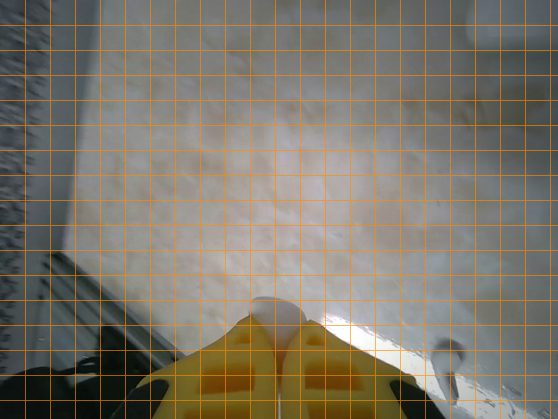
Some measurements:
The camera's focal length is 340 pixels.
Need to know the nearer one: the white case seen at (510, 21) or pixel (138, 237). white case seen at (510, 21)
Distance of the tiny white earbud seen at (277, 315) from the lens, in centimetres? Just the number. 8.9
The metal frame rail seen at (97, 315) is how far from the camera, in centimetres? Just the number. 46.8
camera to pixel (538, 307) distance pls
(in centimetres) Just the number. 18.4
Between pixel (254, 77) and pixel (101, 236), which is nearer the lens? pixel (254, 77)
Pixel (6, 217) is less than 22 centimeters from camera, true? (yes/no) No
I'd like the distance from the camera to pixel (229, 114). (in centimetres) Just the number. 32.3
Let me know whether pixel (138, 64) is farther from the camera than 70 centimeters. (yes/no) No
